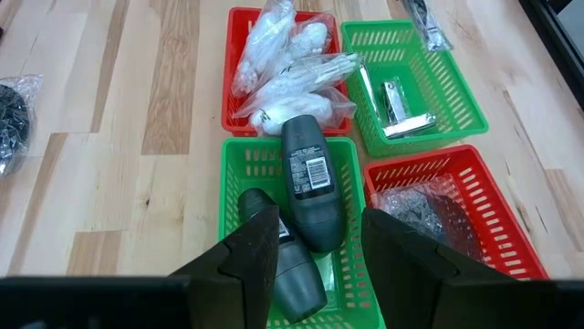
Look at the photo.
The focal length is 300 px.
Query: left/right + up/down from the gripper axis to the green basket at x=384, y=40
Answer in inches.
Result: Right 3.9 in; up 2.9 in
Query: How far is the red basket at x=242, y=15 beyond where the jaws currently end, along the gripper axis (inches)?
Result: Approx. 10.1 in
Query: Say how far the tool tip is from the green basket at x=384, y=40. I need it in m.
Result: Approx. 0.309 m
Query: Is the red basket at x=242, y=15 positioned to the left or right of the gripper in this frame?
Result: Left
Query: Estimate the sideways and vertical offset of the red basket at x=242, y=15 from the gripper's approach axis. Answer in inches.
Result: Left 2.5 in; up 3.8 in
